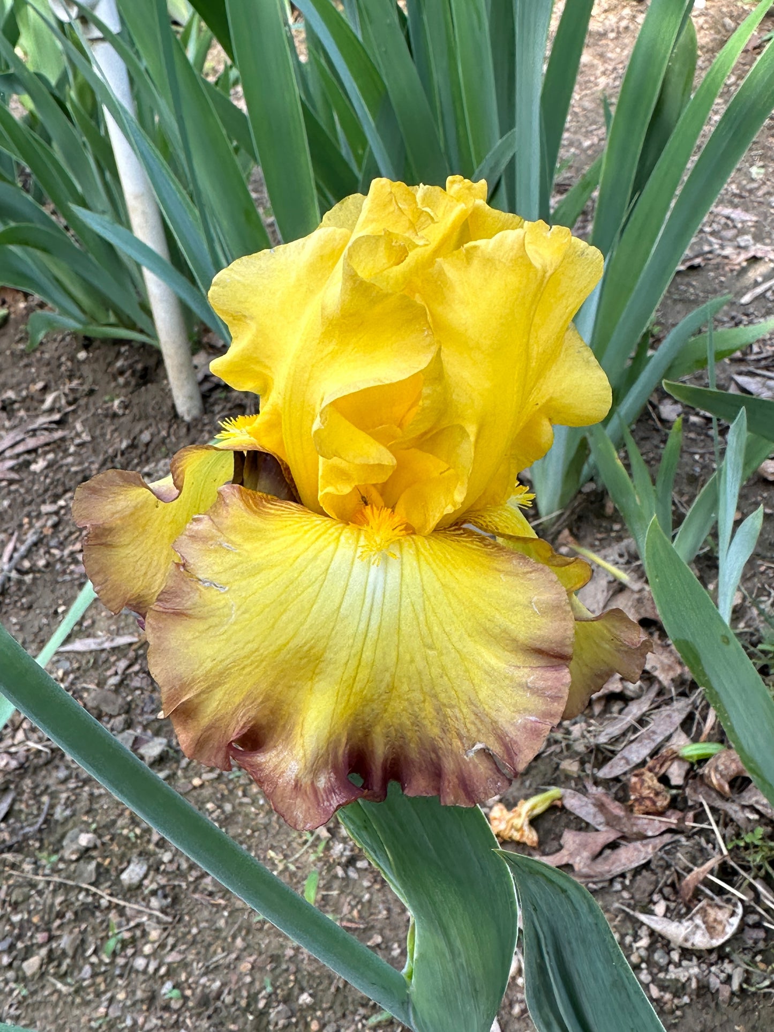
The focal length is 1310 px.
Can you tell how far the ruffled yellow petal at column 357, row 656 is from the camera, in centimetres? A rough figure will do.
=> I'd estimate 26 cm.
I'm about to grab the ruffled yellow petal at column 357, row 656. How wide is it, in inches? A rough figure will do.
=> 3 in or so.
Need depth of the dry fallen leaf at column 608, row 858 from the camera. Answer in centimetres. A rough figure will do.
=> Somewhere near 44 cm.
